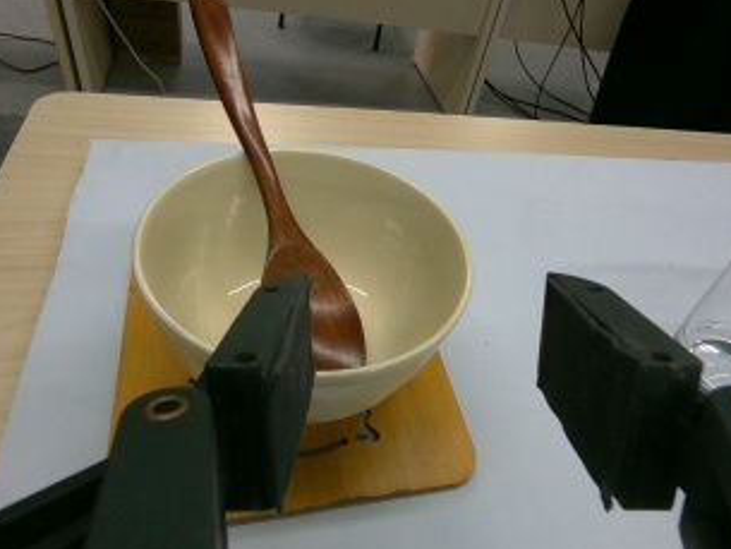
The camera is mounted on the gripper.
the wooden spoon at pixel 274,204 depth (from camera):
0.22 m.
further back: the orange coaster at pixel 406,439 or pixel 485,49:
Pixel 485,49.
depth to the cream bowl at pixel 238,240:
0.23 m.
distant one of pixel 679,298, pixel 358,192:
Pixel 679,298.
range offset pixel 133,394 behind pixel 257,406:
0.14 m.
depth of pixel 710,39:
1.28 m.
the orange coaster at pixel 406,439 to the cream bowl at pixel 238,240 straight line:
0.11 m.
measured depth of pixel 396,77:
2.07 m.
